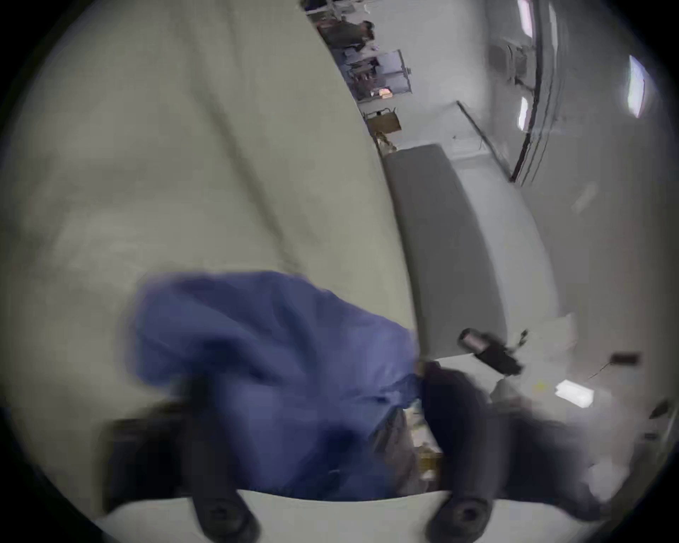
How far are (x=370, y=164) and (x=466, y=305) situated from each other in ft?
2.649

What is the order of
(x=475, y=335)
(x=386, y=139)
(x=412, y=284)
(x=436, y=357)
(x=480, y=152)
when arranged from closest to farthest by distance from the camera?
(x=475, y=335) < (x=436, y=357) < (x=412, y=284) < (x=386, y=139) < (x=480, y=152)

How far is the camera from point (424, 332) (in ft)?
3.022

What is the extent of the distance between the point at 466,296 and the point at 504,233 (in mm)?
6739

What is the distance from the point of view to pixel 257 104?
0.139 m

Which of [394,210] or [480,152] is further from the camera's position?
[480,152]

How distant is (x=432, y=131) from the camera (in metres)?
6.238

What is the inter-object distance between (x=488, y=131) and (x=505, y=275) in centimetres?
592.0

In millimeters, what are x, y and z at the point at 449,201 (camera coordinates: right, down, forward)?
(663, -427, 1059)

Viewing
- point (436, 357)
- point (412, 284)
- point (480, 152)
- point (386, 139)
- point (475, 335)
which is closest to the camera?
point (475, 335)

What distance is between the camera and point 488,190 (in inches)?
231.98

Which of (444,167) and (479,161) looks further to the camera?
(479,161)

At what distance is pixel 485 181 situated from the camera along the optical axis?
601.6 cm

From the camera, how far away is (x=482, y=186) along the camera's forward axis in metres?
6.039

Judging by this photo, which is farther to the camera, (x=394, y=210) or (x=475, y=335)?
(x=394, y=210)

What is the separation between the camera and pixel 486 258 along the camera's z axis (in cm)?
88.3

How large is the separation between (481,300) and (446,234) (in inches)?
15.88

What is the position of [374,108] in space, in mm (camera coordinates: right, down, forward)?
(1218, -5796, 5542)

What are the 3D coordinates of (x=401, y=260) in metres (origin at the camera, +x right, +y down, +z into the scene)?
(0.287, -0.057, 0.915)

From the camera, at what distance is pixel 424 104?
5.119 metres

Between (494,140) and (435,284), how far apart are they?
8.741 meters

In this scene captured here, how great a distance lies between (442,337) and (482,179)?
8325 millimetres

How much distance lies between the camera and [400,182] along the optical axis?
1.248 m
